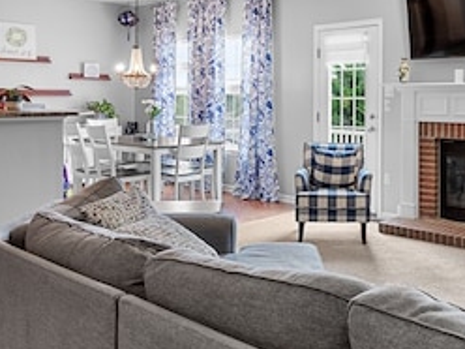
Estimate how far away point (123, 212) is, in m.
2.416
